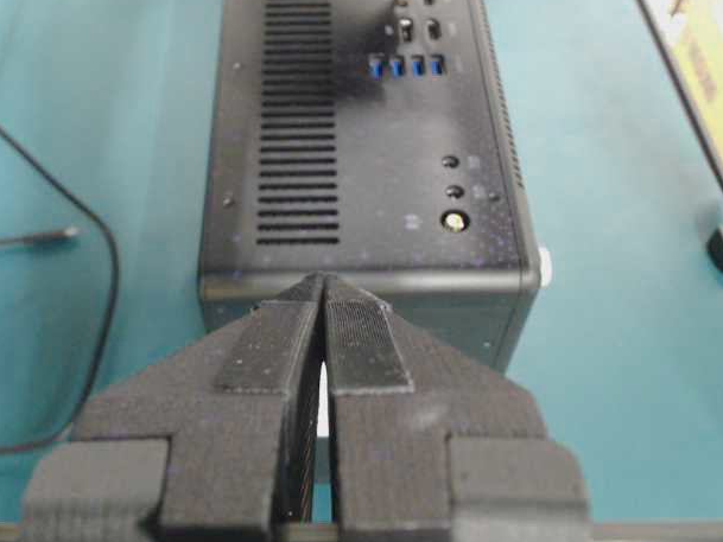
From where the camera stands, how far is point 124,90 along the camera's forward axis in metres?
0.581

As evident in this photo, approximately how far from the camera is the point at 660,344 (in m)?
0.478

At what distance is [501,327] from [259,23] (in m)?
0.171

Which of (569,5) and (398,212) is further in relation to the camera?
(569,5)

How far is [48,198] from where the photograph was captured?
0.518 m

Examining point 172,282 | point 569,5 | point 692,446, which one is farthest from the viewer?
point 569,5

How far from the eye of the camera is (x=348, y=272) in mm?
261

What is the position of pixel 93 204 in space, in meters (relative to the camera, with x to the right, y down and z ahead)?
(-0.185, -0.046, 0.517)

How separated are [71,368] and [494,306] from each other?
0.286 metres

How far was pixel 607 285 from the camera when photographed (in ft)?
1.643

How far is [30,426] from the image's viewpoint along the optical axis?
426 millimetres

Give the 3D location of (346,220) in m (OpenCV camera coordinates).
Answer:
(-0.006, -0.018, 0.272)

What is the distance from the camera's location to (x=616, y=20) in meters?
0.658

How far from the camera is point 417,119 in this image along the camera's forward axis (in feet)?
0.989

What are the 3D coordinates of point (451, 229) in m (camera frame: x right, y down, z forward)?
(0.032, -0.015, 0.271)

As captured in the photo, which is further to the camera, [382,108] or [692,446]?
[692,446]

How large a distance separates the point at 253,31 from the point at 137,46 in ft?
1.053

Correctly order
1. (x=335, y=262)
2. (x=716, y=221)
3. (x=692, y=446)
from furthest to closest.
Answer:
(x=716, y=221) > (x=692, y=446) > (x=335, y=262)

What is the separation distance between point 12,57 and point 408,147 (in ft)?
1.460

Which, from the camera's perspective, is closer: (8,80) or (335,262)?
(335,262)

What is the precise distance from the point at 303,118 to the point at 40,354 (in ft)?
0.833

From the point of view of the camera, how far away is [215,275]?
0.259m

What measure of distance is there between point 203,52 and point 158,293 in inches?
9.11
